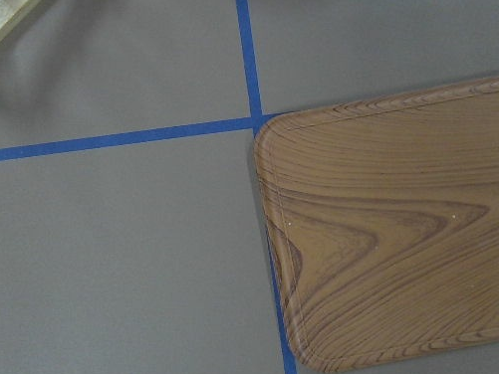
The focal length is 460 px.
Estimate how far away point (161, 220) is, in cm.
39.6
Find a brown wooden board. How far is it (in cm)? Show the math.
Position in the image: (400, 199)
Edges: (393, 97), (439, 350)
Span in the image = √((439 - 393)² + (350 - 97)²) = 257 px
True span ≈ 21.3 cm
Depth = focal length · true span / span in the image = 460 · 21.3 / 257 = 38.1 cm
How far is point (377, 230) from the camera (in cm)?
38.3
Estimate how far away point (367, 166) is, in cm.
38.5
